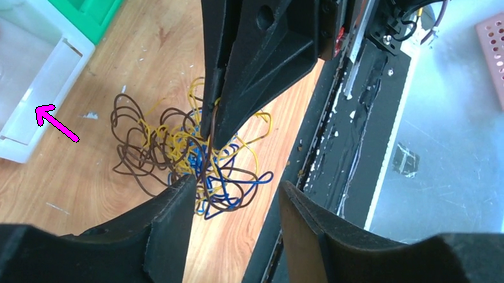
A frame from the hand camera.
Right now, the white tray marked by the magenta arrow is 188mm from the gripper tips.
